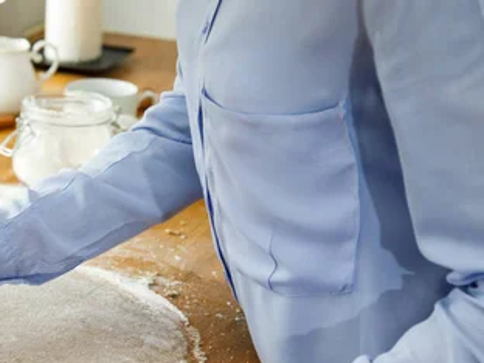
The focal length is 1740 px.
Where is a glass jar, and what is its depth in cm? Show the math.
Pixel: (58, 134)
Opposite edges: (5, 155), (112, 106)
Span in pixels = sqrt((112 - 5)^2 + (155 - 106)^2) = 118 px
True span ≈ 12.4 cm
Depth = focal length * true span / span in pixels = 1740 * 12.4 / 118 = 182.8 cm
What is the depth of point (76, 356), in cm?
148.6
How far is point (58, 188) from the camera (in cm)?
156.7
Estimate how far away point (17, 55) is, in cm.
204.6
